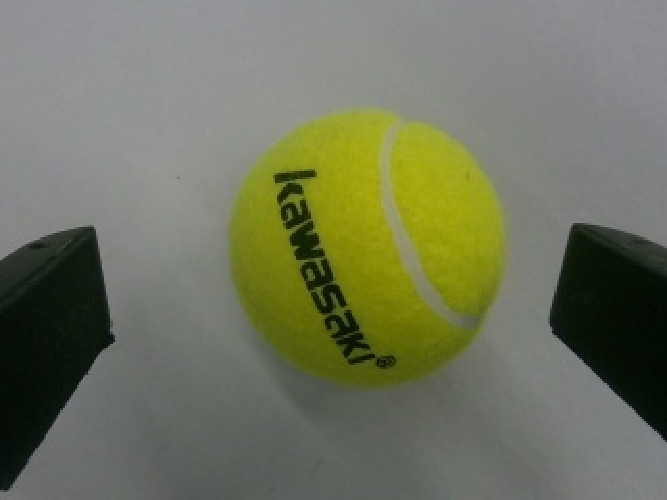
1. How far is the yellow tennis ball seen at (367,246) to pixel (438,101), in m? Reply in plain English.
The 3D distance between the yellow tennis ball seen at (367,246) and pixel (438,101) comes to 0.092m.
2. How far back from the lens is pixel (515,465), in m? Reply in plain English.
The estimated depth of pixel (515,465) from the camera is 0.142m.
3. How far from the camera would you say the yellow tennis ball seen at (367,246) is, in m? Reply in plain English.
From the lens, the yellow tennis ball seen at (367,246) is about 0.083m away.
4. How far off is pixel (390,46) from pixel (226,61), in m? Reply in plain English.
A string stretched from pixel (226,61) to pixel (390,46) would measure 0.057m.
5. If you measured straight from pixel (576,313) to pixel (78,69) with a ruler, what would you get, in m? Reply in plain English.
The Euclidean distance from pixel (576,313) to pixel (78,69) measures 0.167m.
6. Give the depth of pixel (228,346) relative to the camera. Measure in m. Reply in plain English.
The distance between the lens and pixel (228,346) is 0.142m.
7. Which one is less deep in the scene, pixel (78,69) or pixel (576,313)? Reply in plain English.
Comparing pixel (78,69) with pixel (576,313), the nearer to the camera is pixel (576,313).
